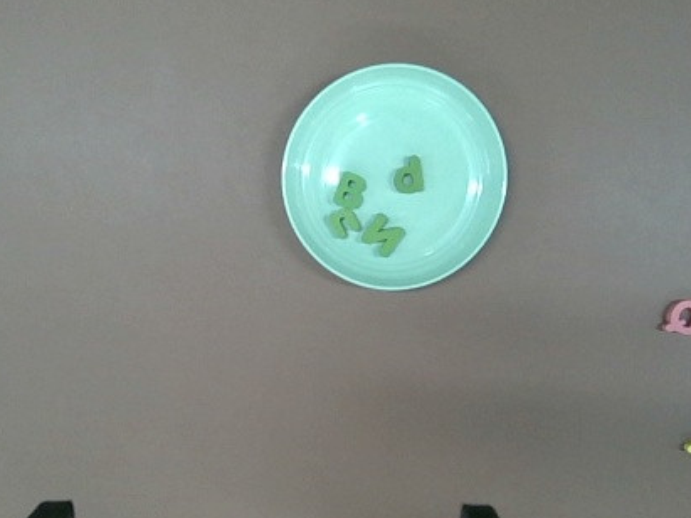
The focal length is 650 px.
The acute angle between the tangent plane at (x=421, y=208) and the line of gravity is 88 deg.
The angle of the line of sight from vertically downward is 4 deg.
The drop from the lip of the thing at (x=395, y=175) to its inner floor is 20mm.
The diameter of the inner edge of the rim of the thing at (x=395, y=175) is 188mm.
